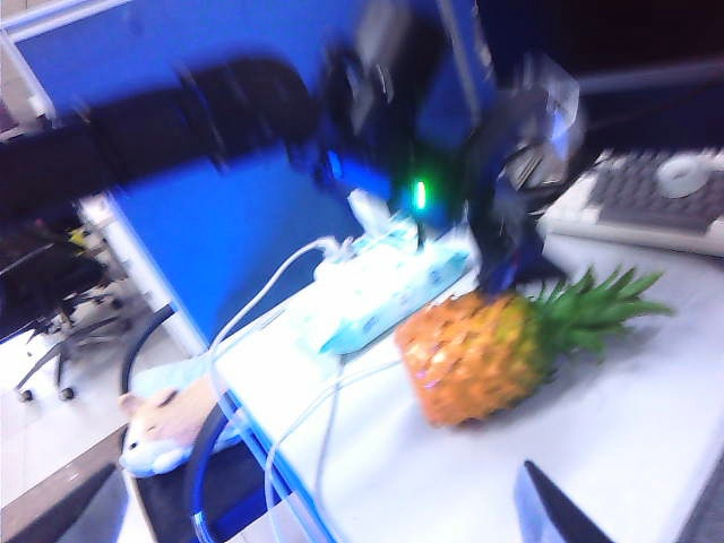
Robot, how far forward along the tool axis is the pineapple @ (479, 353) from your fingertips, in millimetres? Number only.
248
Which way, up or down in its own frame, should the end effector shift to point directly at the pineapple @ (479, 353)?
down
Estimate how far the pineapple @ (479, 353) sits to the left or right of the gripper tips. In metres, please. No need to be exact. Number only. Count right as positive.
+0.09
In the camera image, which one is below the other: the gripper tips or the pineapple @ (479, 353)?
the gripper tips
